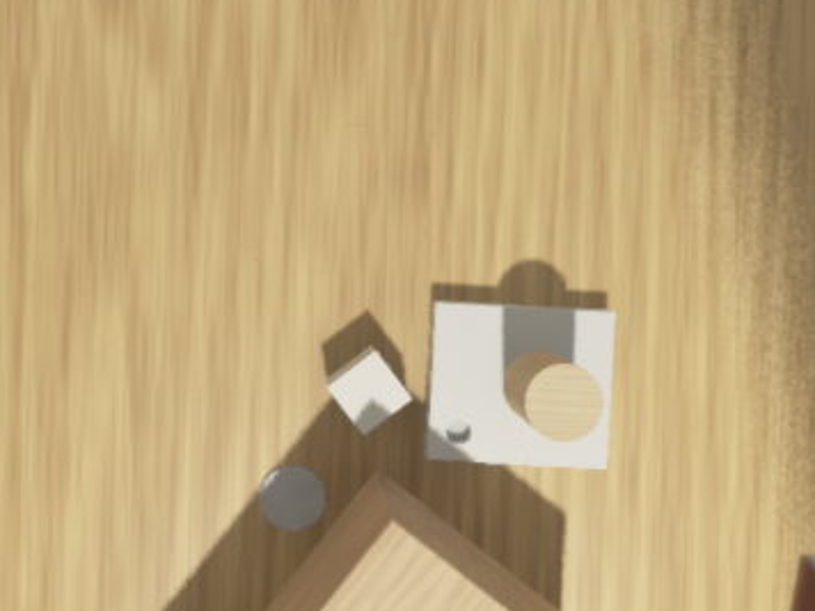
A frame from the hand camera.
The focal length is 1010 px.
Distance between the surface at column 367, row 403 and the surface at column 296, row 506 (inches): 2.1
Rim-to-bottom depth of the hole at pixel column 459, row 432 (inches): 0.2
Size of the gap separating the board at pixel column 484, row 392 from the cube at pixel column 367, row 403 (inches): 0.3
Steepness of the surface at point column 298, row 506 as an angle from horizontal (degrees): 0
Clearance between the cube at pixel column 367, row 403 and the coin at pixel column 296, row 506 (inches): 1.0
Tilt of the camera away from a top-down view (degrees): 6
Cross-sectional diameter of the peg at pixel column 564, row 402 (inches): 1.0
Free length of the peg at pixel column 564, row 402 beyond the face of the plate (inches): 1.6
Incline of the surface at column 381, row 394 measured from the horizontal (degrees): 0
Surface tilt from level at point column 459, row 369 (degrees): 0
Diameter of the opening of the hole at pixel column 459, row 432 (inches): 0.4
